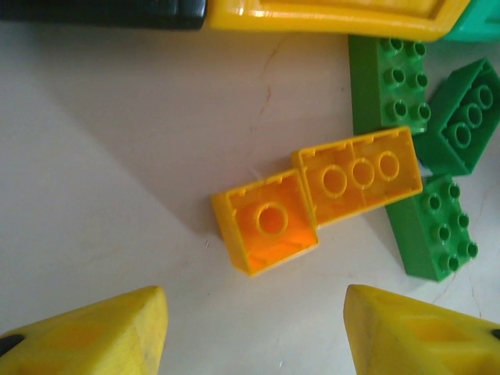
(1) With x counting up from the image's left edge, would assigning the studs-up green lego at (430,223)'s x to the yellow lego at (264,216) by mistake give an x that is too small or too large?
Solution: too large
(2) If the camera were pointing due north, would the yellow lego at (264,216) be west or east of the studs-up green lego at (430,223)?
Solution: west
